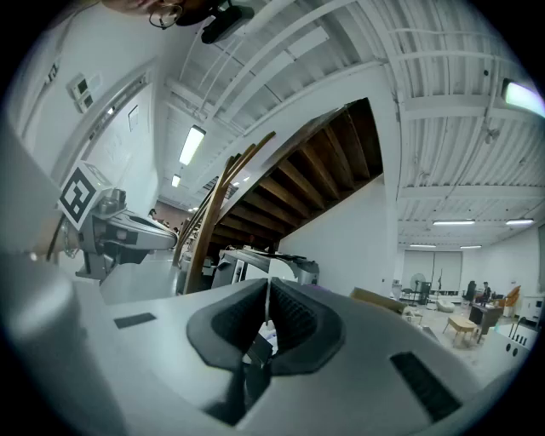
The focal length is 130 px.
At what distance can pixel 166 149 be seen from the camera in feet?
7.513

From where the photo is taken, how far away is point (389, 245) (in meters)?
1.393

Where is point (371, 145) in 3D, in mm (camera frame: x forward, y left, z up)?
(1268, -1250, 903)

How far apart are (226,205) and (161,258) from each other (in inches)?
113.97

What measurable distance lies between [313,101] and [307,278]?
1.848 meters

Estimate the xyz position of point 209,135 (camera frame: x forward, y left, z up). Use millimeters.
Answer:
(1821, 1058, 1352)

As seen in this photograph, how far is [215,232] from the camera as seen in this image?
187.1 centimetres

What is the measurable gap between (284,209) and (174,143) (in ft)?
8.657

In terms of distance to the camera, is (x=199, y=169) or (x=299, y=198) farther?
(x=199, y=169)

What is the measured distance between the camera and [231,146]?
1.813m

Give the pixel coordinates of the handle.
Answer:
[267,301]

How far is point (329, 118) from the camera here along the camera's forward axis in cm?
91.8

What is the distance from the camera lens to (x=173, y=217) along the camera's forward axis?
4.551 metres

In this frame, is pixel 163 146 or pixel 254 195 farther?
pixel 163 146

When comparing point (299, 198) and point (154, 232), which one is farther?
point (299, 198)

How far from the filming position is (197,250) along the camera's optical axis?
1.508 metres

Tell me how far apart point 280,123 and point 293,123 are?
0.460ft

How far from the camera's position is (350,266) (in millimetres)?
1632
